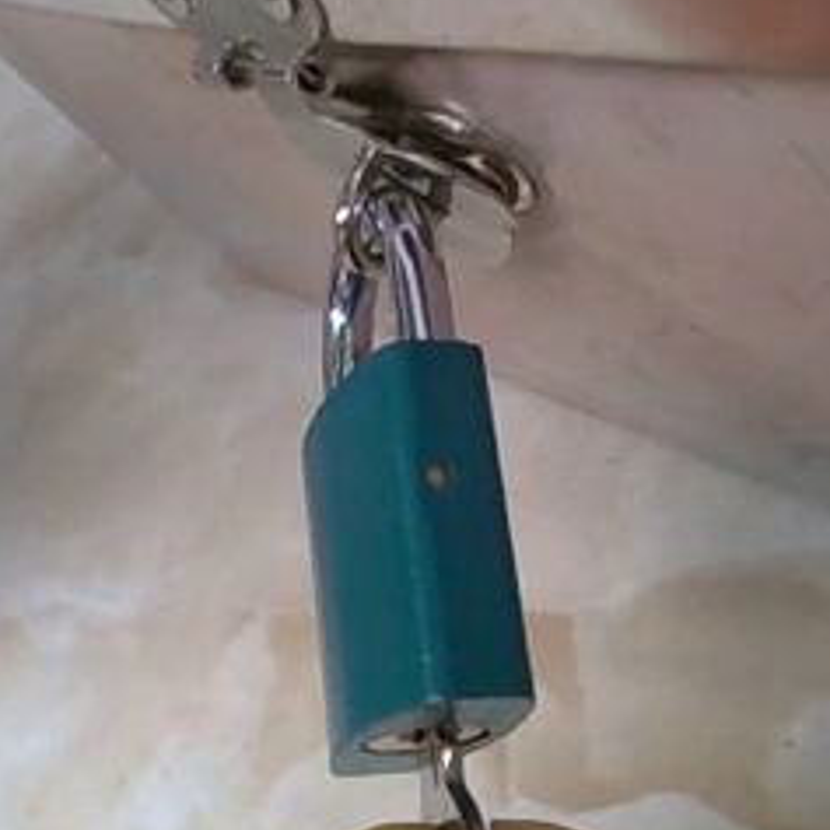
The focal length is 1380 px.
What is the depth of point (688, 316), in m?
0.106
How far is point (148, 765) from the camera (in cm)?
17.2
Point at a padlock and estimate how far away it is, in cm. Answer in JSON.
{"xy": [418, 600], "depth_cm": 8.5}
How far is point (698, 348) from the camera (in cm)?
11.2
